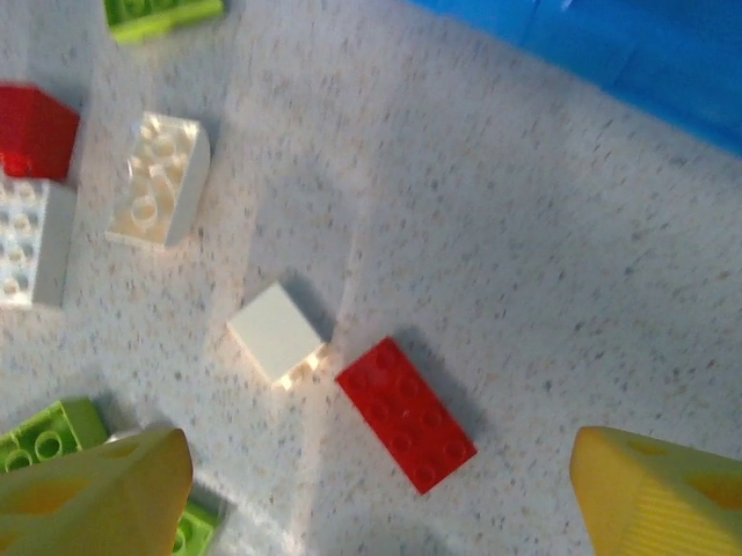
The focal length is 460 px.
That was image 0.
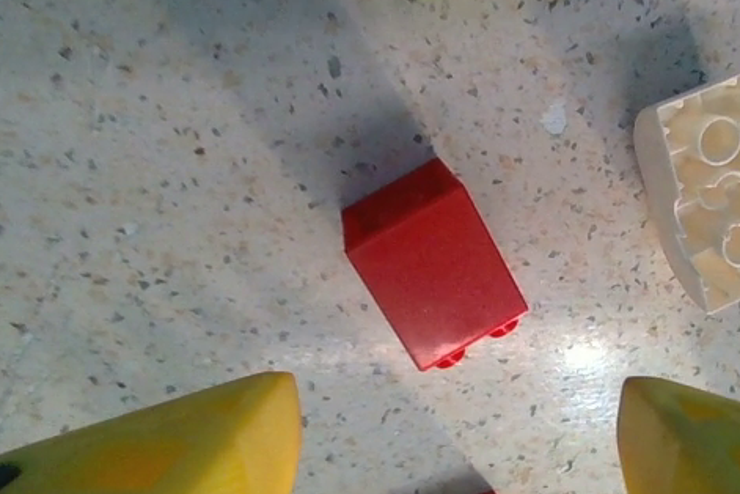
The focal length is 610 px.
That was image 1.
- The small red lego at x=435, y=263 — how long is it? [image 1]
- Approx. 47 mm
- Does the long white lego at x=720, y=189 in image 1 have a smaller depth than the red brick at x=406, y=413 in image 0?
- Yes
